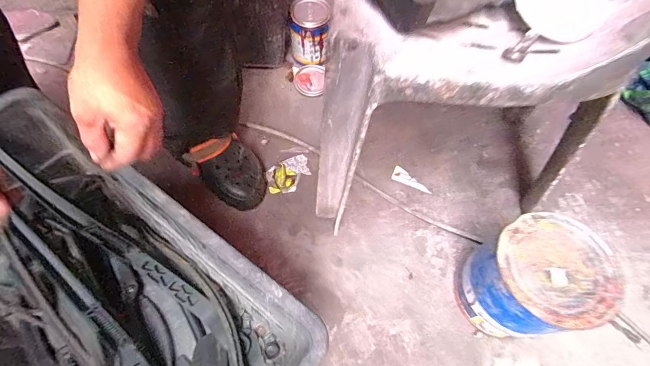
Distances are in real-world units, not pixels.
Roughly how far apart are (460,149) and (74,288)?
0.829 meters

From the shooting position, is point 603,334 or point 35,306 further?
point 603,334

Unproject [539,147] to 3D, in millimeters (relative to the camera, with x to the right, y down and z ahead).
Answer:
(542, -89, 862)

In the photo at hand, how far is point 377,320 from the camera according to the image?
2.084ft

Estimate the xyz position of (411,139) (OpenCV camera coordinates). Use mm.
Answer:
(221, -111, 862)

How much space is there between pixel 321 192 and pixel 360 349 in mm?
293

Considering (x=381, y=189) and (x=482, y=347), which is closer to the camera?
(x=482, y=347)

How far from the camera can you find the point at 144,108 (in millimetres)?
341

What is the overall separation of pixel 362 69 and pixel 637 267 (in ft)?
2.456

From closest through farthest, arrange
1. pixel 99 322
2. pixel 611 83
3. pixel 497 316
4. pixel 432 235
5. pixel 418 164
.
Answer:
1. pixel 611 83
2. pixel 99 322
3. pixel 497 316
4. pixel 432 235
5. pixel 418 164

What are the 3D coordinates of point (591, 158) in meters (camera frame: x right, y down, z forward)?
(0.676, -0.061, 0.869)

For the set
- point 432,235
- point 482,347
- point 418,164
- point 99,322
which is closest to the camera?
point 99,322

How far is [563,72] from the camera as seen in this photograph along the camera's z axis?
14.94 inches

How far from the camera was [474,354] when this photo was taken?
2.057ft

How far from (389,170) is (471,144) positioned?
0.775ft

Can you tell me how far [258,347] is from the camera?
0.554 m

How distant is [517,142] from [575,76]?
53.6 centimetres

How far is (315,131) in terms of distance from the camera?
83.7 centimetres

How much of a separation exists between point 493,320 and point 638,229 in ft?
1.576

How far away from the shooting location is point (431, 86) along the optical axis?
14.90 inches

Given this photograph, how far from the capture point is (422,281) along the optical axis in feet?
2.236

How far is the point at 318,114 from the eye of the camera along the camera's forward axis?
859 mm

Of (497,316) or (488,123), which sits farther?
(488,123)
